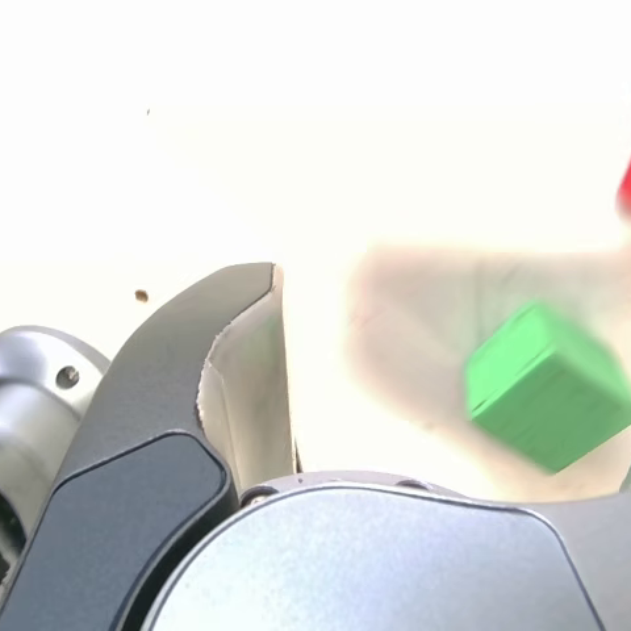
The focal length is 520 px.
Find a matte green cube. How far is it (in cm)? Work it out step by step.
Pixel: (550, 391)
Edges: (491, 336), (599, 444)
Span in the image = √((599 − 491)² + (444 − 336)²) = 153 px
Actual span ≈ 5.4 cm
Depth = focal length × actual span ÷ span in the image = 520 × 5.4 ÷ 153 = 18.4 cm
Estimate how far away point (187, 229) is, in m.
0.224
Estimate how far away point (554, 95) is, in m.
0.166
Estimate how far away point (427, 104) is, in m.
0.176
